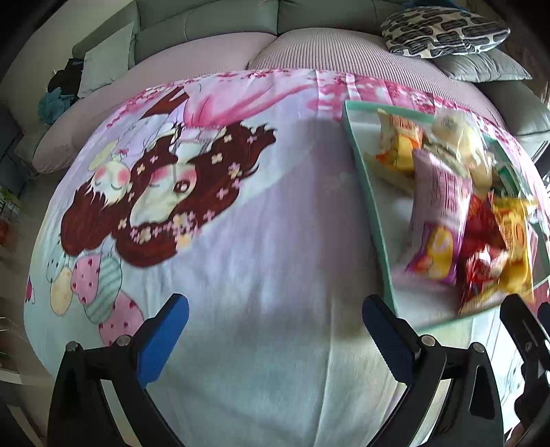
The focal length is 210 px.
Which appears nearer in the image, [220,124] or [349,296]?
[349,296]

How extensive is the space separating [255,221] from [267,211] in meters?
0.014

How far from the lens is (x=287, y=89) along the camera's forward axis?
10.16 inches

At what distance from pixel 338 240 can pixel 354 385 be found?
11.0 cm

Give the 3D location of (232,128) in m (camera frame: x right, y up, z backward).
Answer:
(-0.049, 0.129, -0.226)

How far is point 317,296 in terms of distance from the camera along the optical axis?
14.3cm

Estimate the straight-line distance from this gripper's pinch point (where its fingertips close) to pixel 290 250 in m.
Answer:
0.040

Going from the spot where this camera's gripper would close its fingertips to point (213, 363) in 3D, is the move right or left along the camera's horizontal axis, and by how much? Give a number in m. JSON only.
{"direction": "left", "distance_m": 0.043}

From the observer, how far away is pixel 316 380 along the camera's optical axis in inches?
4.62

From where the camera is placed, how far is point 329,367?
0.393 ft

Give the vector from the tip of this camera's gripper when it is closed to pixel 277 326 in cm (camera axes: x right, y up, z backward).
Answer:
(0.2, -2.8, -0.6)

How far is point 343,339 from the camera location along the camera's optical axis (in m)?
0.128

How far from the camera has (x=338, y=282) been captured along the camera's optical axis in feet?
0.477

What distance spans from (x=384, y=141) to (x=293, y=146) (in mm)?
94

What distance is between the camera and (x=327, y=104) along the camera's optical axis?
0.773 ft

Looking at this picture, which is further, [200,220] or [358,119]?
[358,119]

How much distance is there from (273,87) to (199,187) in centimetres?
20.6

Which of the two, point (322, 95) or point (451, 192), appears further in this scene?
point (322, 95)

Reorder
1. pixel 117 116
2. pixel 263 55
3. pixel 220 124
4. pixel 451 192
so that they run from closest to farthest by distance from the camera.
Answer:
pixel 451 192
pixel 220 124
pixel 117 116
pixel 263 55

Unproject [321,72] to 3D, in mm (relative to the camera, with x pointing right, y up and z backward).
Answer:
(85, 294, -288)

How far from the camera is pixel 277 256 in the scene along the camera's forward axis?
6.25 inches

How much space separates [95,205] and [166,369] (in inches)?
8.76

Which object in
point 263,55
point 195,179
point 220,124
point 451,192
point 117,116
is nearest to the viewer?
point 451,192

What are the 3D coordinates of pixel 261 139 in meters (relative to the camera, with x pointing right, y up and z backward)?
(-0.014, 0.106, -0.213)

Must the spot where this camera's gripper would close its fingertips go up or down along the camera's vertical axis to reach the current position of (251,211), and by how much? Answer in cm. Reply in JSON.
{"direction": "up", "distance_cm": 5.6}

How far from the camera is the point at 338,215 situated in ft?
0.549

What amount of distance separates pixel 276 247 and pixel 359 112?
18.4 centimetres
